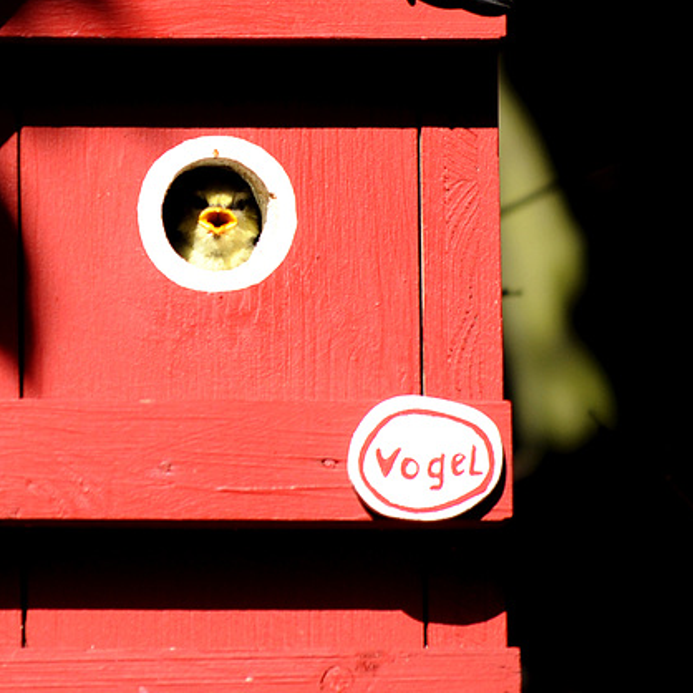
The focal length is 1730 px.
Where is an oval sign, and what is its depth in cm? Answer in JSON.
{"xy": [425, 458], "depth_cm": 49.9}
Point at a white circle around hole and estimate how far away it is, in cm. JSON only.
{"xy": [262, 189], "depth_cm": 52.1}
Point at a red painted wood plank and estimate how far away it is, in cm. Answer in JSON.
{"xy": [159, 460], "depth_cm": 49.5}
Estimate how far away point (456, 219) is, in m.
0.519
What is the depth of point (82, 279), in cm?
51.4
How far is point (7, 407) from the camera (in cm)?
49.7
